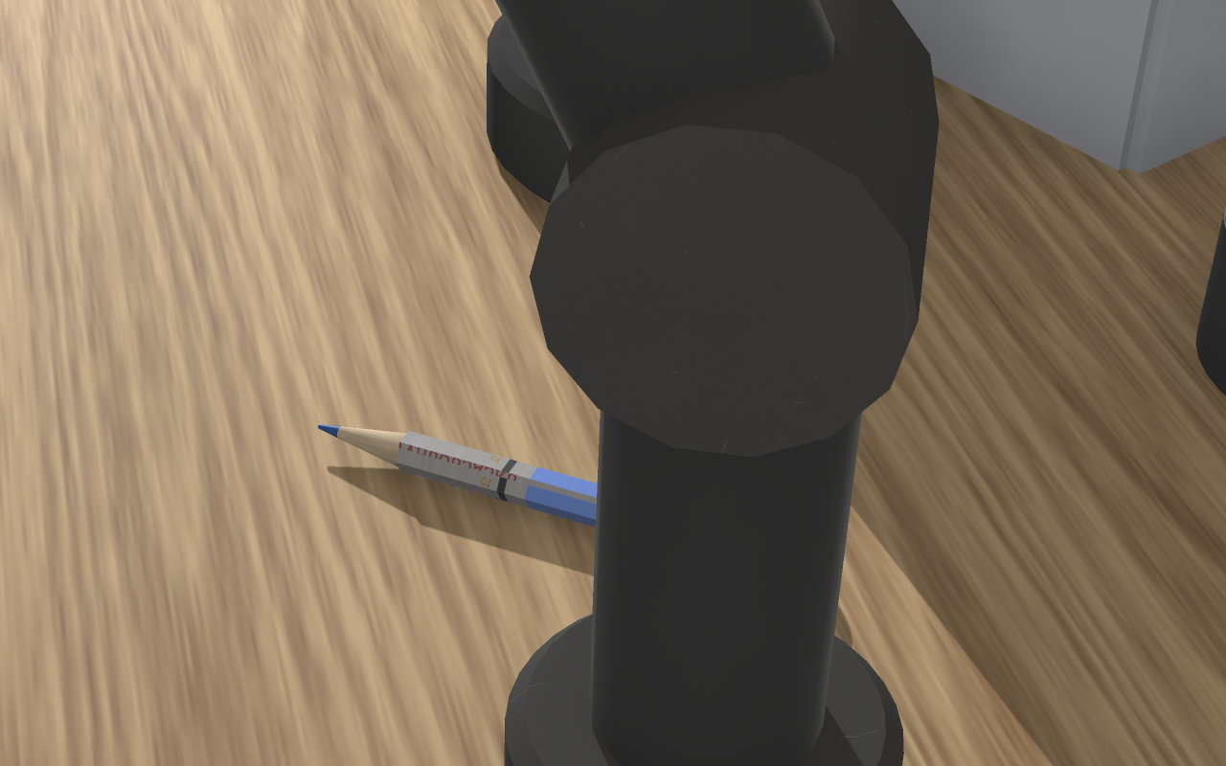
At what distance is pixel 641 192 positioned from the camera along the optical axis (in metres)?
0.324

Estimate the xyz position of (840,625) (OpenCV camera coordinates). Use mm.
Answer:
(52, 56, 500)

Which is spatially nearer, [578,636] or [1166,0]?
[578,636]

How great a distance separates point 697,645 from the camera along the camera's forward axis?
38.6 centimetres

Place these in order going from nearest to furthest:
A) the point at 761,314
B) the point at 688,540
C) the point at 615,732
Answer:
the point at 761,314, the point at 688,540, the point at 615,732

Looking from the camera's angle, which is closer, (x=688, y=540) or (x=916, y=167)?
(x=916, y=167)

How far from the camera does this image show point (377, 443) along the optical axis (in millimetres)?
538

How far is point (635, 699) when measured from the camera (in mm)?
400

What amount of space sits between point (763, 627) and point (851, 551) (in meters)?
0.141

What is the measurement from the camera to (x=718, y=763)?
401mm

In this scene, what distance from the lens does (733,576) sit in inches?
14.79

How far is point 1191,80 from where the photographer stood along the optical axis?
26.52 inches

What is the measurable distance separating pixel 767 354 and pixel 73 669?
0.213m

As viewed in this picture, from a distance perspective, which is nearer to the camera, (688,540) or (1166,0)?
(688,540)

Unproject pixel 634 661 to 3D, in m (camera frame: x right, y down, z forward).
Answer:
(0.004, 0.051, 0.395)

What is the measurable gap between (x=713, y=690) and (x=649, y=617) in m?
0.018

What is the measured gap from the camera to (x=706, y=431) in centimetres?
34.7

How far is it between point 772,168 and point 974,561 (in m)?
0.225

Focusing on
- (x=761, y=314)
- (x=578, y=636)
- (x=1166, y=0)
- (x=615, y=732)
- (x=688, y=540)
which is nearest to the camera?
(x=761, y=314)

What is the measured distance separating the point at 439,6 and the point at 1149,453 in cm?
32.2

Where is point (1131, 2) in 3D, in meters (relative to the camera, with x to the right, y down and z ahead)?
(0.156, -0.115, 0.654)

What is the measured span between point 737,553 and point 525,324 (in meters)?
0.235

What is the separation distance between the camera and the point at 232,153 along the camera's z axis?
2.201ft
